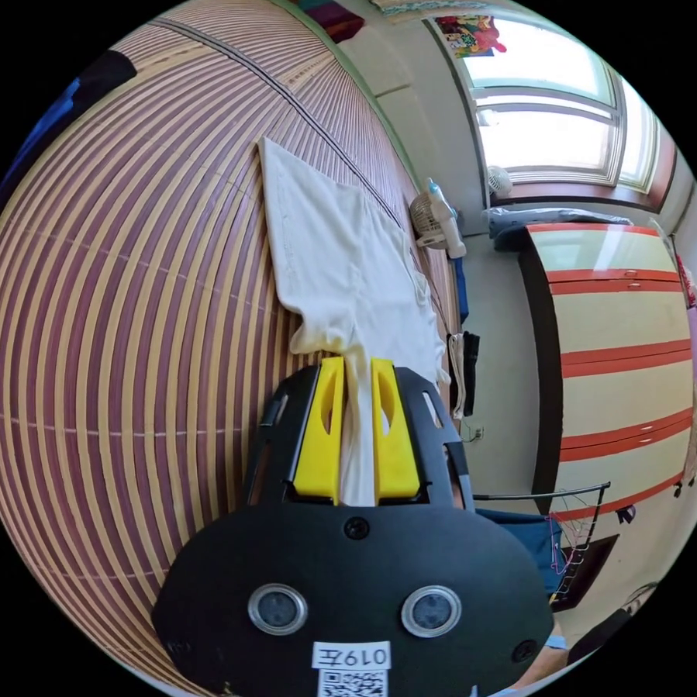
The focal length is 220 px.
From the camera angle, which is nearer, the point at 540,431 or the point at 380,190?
the point at 380,190

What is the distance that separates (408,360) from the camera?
0.458 metres

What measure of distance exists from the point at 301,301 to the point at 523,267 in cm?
249.1

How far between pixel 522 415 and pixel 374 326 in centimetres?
207.3

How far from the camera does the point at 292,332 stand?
19.1 centimetres

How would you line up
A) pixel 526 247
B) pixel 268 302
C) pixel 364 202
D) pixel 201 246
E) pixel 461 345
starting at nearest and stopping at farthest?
pixel 201 246 → pixel 268 302 → pixel 364 202 → pixel 461 345 → pixel 526 247

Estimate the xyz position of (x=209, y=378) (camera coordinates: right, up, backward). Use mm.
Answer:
(-88, -18, -122)

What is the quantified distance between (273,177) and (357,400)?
0.807ft

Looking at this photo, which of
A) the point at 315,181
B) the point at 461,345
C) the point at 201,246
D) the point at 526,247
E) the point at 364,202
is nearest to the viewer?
the point at 201,246

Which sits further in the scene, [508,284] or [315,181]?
[508,284]

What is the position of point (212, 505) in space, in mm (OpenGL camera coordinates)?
(-90, -102, -104)

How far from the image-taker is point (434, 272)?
1.128 meters

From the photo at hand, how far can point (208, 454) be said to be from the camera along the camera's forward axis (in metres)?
0.111

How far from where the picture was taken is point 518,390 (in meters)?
1.623

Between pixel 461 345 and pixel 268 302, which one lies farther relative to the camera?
pixel 461 345

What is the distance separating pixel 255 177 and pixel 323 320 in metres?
0.155

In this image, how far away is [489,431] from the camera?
5.477 feet

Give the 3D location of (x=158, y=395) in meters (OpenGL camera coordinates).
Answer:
(-0.106, -0.025, -0.093)

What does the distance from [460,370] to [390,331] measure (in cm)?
100.6

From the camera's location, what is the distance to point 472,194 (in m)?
1.489

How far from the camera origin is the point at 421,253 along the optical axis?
89.7 centimetres

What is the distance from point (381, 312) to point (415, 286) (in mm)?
235

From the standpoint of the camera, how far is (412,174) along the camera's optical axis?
124.4cm
